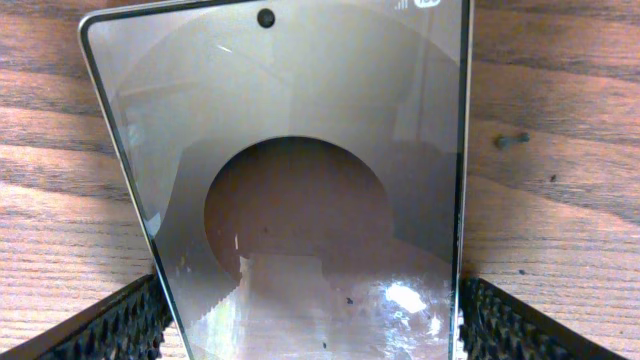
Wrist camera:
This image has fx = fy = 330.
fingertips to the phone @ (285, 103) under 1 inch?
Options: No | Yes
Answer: No
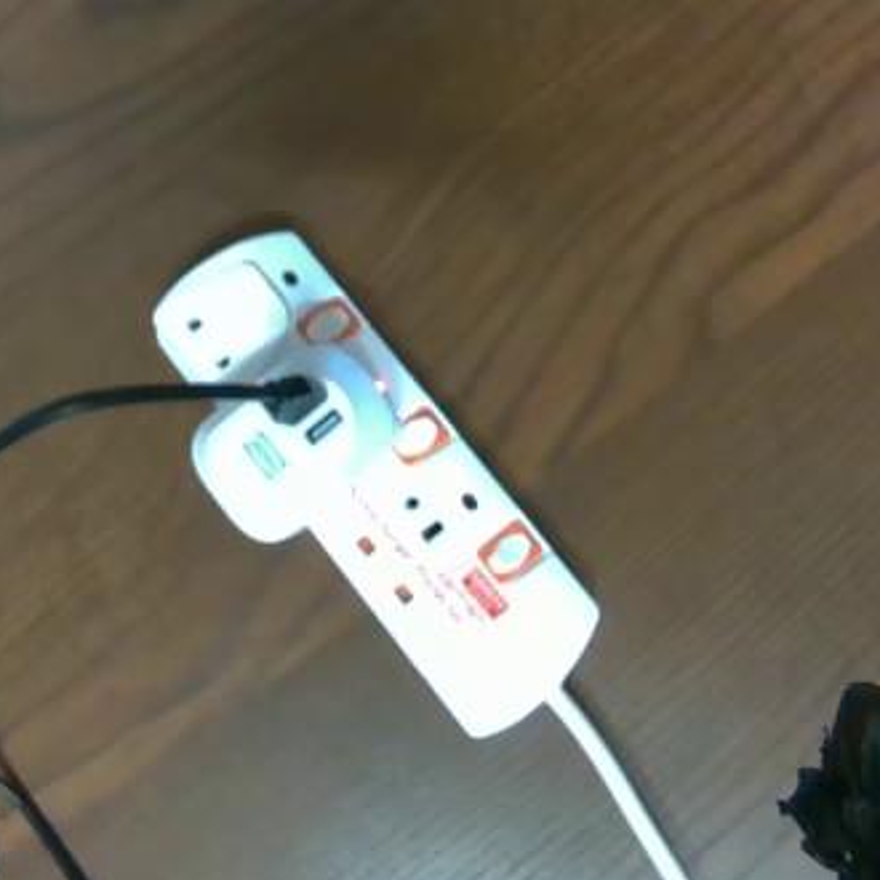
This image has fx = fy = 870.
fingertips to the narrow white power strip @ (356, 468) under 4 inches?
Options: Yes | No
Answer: No
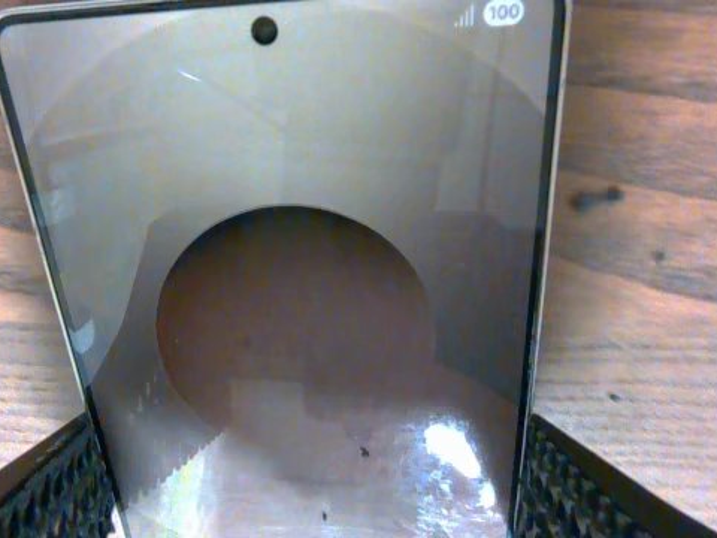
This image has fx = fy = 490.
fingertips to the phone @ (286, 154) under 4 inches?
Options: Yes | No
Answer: Yes
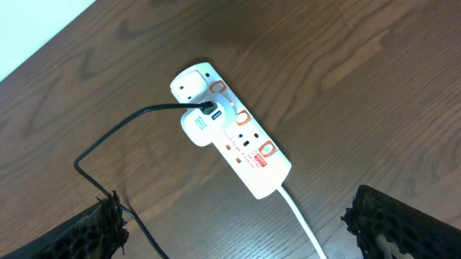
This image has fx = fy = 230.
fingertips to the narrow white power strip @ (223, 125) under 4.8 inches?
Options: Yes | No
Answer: No
